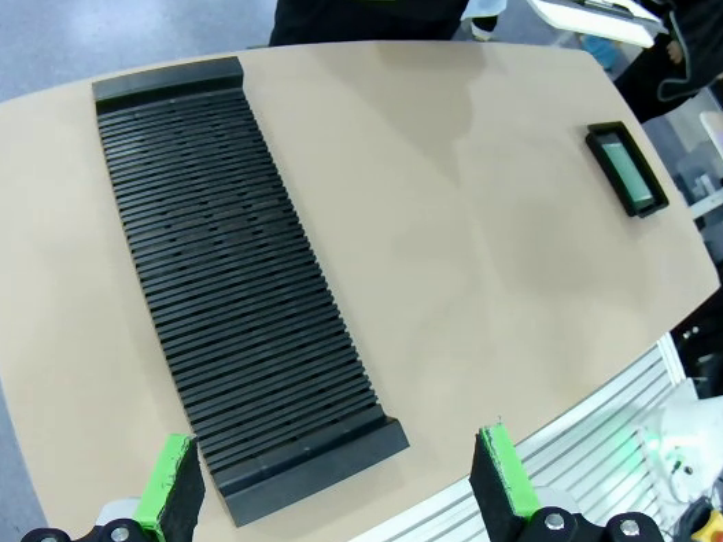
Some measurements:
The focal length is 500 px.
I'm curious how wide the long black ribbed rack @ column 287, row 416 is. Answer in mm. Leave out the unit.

175

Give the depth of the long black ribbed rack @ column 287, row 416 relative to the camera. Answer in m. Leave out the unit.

0.450

